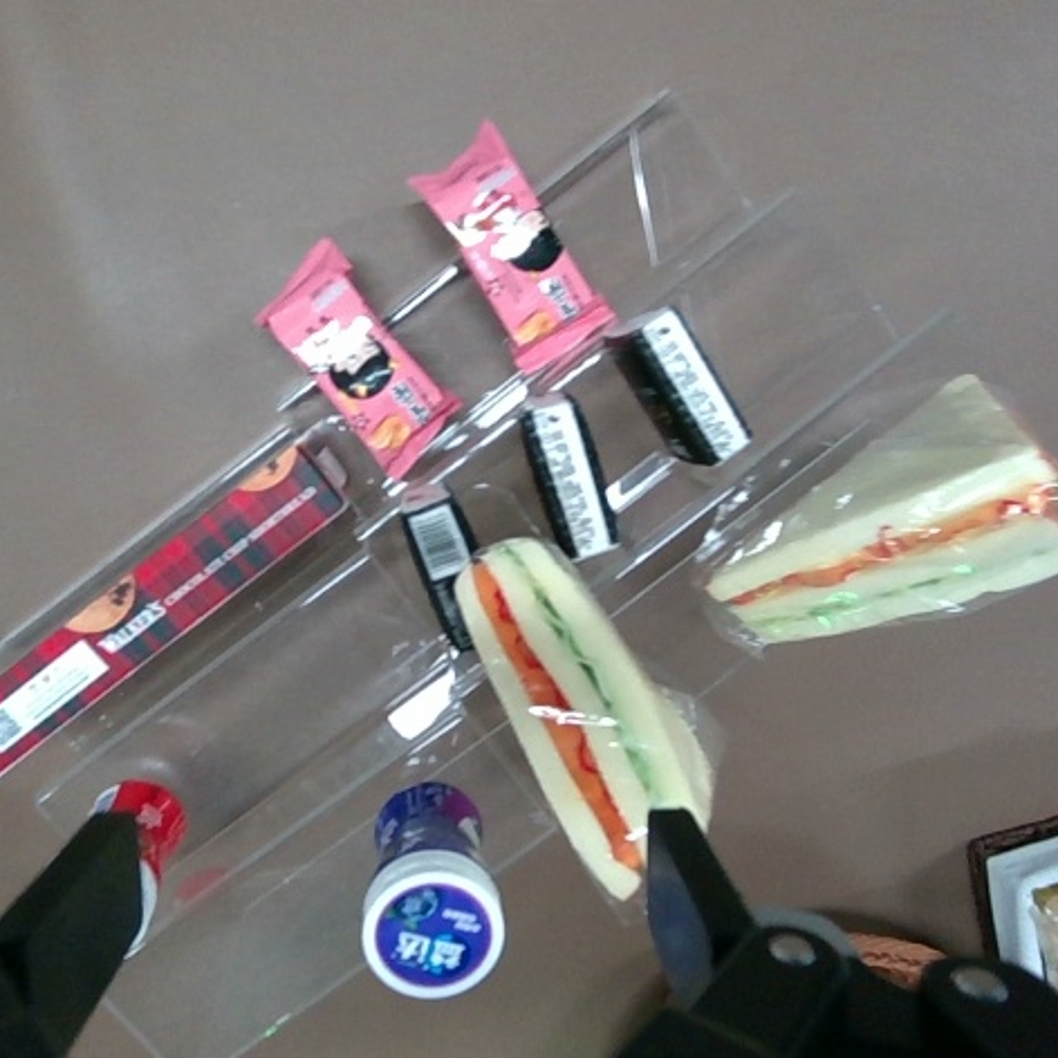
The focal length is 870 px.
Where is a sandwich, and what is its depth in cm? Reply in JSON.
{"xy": [951, 509], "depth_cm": 31.2}
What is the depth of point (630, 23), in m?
0.50
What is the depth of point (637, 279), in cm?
52.3
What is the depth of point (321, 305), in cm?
45.2
